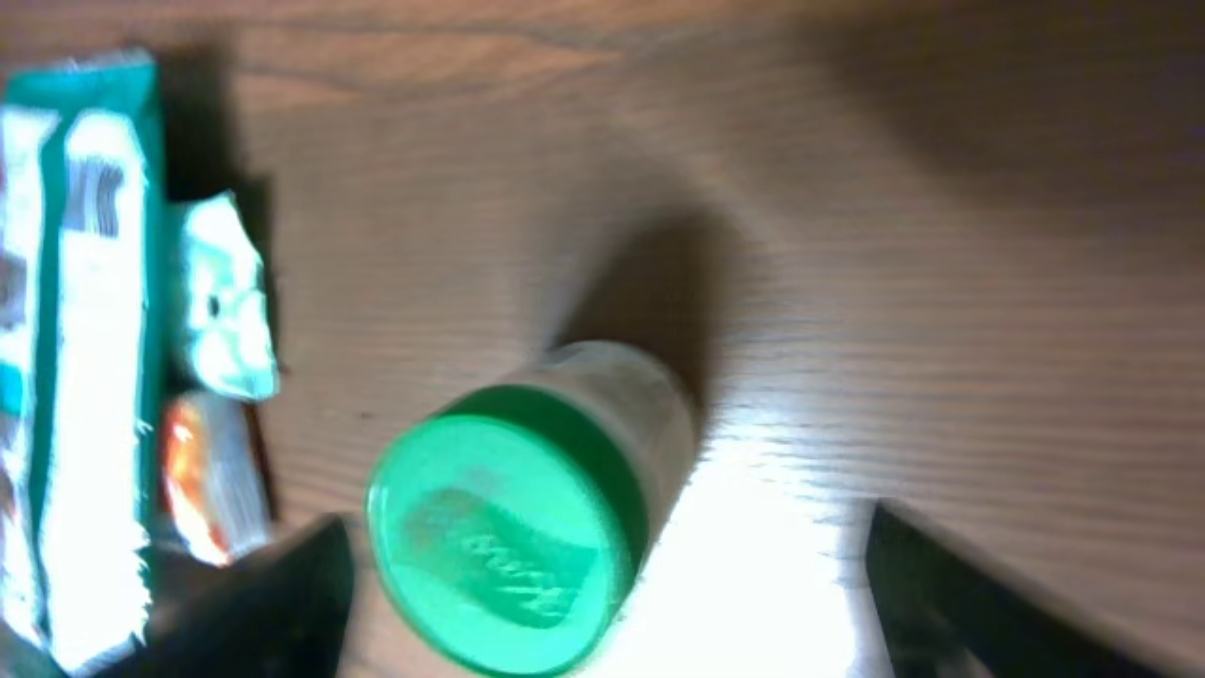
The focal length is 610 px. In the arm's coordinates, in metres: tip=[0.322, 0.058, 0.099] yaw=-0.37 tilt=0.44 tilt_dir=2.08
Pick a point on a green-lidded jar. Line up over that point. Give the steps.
Green-lidded jar: pixel (524, 488)
Going straight down, the gripper lands at: (714, 395)
Error right in the image: about -0.025 m
Error up in the image: about -0.001 m
Image right, in the arm's axes = (cos(yaw), sin(yaw)) = (cos(-0.37), sin(-0.37)) = (0.932, -0.362)
Image up, in the arm's axes = (-sin(yaw), cos(yaw)) = (0.362, 0.932)
Move = error right * image right + error up * image up = -0.025 * (0.932, -0.362) + (-0.001) * (0.362, 0.932) = (-0.024, 0.008) m
New position = tip + move = (0.322, 0.058) + (-0.024, 0.008) = (0.298, 0.066) m
Length of the move = sqrt((-0.024)^2 + 0.008^2) = 0.025 m
Lined up already (within 0.02 m)? 0.025 >= 0.02, so no
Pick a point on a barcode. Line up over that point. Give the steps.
Barcode: pixel (95, 177)
Going straight down, the gripper lands at: (714, 395)
Error right in the image: about -0.223 m
Error up in the image: about 0.072 m
Image right, in the arm's axes = (cos(yaw), sin(yaw)) = (cos(-0.37), sin(-0.37)) = (0.932, -0.362)
Image up, in the arm's axes = (-sin(yaw), cos(yaw)) = (0.362, 0.932)
Move = error right * image right + error up * image up = -0.223 * (0.932, -0.362) + 0.072 * (0.362, 0.932) = (-0.182, 0.148) m
New position = tip + move = (0.322, 0.058) + (-0.182, 0.148) = (0.140, 0.206) m
Length of the move = sqrt((-0.182)^2 + 0.148^2) = 0.235 m
Lined up already (within 0.02 m)? 0.235 >= 0.02, so no
